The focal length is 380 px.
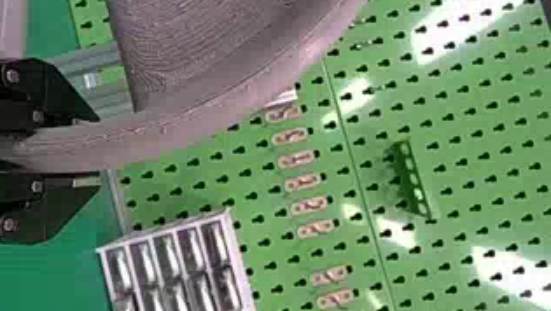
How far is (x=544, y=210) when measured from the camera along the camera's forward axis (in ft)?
2.705

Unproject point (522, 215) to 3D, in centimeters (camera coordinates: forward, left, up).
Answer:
(82.2, -51.7, -12.7)

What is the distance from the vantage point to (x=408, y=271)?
0.800m

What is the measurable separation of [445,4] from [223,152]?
1.903 feet

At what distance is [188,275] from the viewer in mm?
618

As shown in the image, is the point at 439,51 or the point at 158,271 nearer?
the point at 158,271

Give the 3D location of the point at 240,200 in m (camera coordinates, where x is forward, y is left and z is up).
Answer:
(0.787, 0.074, -0.093)

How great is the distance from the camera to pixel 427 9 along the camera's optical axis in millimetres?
834

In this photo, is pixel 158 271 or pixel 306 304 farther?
pixel 306 304

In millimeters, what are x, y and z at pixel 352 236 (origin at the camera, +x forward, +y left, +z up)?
(796, -158, -169)

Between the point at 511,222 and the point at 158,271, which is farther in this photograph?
the point at 511,222

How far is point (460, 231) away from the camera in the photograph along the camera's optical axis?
0.811 m

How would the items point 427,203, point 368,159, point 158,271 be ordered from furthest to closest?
point 368,159
point 427,203
point 158,271

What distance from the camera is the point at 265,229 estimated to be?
0.785 metres

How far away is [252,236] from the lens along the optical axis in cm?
78.2

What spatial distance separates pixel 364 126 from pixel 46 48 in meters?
0.628

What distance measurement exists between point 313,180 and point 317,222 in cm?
8.7

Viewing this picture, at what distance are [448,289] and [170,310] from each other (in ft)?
1.857

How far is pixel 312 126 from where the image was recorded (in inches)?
31.66

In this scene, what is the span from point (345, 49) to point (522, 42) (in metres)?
0.385

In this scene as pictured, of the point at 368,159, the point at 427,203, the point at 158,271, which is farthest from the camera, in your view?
the point at 368,159

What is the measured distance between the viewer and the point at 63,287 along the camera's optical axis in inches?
19.76

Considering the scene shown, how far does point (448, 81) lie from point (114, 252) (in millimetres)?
747
